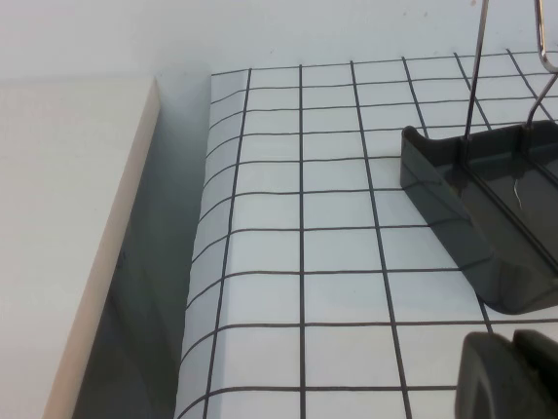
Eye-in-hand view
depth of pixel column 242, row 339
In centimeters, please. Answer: 32.7
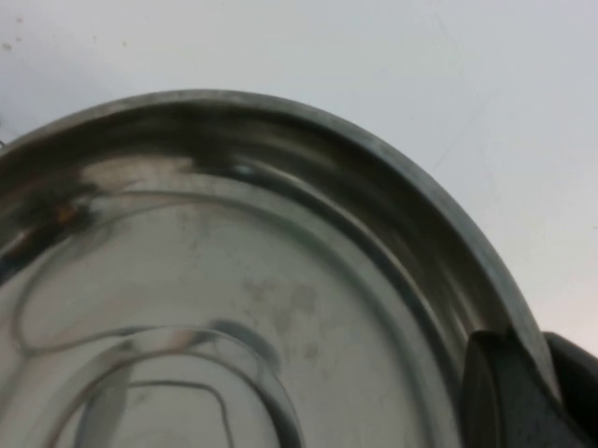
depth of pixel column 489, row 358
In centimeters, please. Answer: 9.9
